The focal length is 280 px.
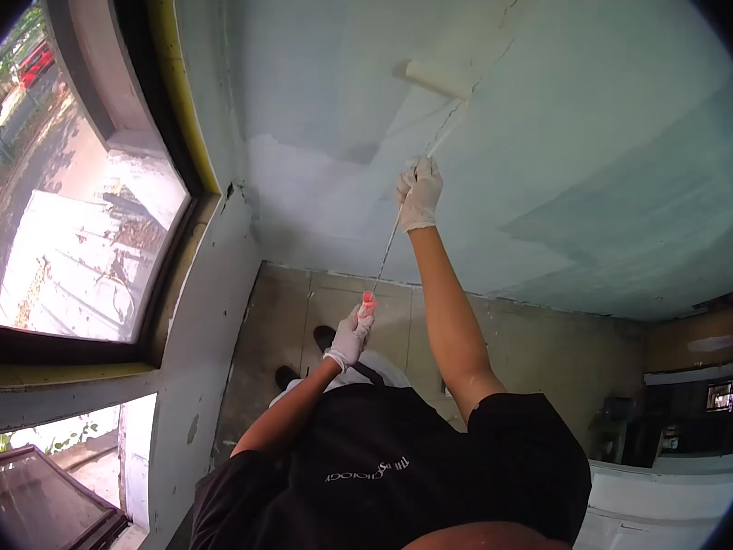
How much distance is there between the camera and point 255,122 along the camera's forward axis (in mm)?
528

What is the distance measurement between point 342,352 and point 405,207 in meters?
0.296

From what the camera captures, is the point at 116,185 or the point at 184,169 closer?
the point at 184,169

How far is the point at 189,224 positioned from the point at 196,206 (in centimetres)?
5.6

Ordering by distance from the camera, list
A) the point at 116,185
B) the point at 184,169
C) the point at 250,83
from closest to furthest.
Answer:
the point at 250,83, the point at 184,169, the point at 116,185

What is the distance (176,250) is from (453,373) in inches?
27.56

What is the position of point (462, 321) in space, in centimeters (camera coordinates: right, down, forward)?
(15.4, 7.4, 42.9)

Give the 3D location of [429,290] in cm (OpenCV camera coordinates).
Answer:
(10.3, 2.6, 45.7)

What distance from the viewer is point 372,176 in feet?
2.348

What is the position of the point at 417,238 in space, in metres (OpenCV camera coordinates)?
(0.084, -0.060, 0.461)

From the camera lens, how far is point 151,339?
0.529 m

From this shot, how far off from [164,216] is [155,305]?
773 millimetres

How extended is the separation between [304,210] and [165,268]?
19.63 inches

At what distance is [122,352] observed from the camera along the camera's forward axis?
0.448m

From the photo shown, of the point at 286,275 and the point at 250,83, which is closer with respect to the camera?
the point at 250,83

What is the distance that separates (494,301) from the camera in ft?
6.326

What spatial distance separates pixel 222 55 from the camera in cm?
34.6

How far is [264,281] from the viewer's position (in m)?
1.444

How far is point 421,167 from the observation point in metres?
0.453

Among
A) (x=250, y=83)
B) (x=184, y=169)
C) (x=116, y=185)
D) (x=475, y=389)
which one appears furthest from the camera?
(x=116, y=185)

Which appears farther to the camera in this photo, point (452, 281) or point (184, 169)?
point (184, 169)

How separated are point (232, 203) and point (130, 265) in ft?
4.582

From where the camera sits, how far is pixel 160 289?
0.571 metres
